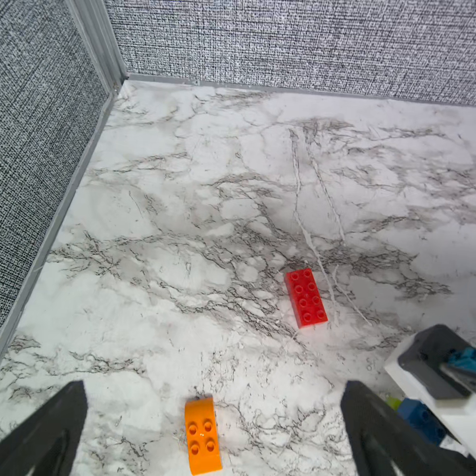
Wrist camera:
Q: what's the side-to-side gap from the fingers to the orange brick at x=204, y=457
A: Left by 4 millimetres
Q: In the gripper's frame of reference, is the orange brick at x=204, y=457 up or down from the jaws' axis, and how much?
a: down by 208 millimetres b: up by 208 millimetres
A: a: down by 208 millimetres
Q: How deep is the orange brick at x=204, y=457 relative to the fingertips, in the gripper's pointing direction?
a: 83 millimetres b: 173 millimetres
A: a: 83 millimetres
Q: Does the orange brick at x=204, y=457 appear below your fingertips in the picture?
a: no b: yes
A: b: yes
